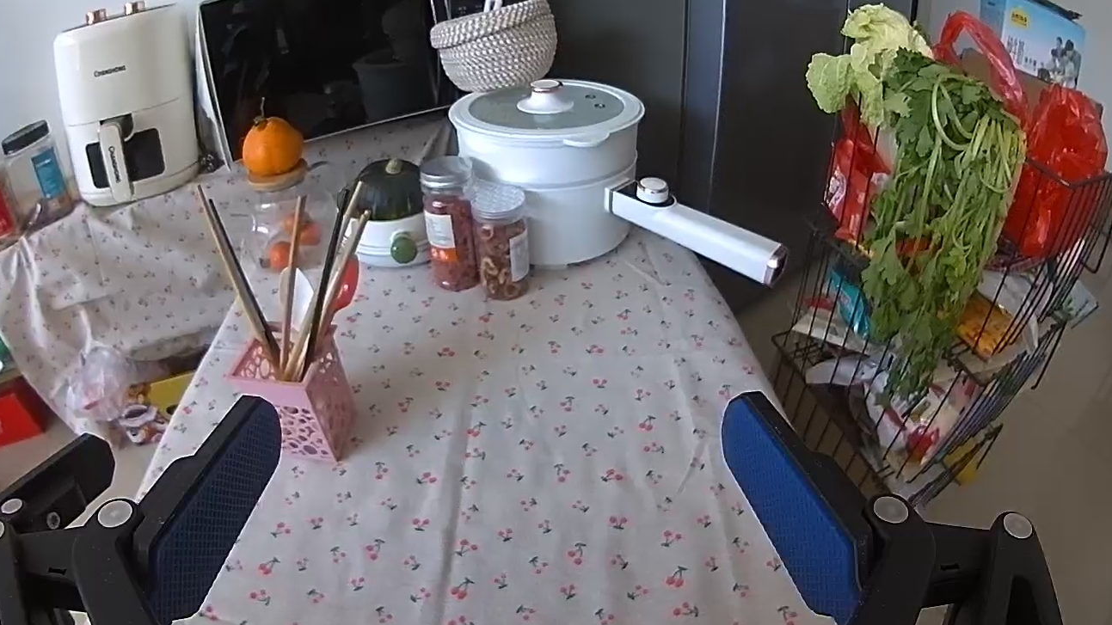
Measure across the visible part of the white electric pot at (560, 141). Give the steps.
Physical span ≈ 19.9 cm
Edge pixels: (612, 249), (624, 91)
Span in the image = √((624 − 612)² + (249 − 91)²) = 158 px
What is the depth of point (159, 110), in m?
0.66
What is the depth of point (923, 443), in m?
0.38
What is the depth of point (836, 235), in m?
0.49
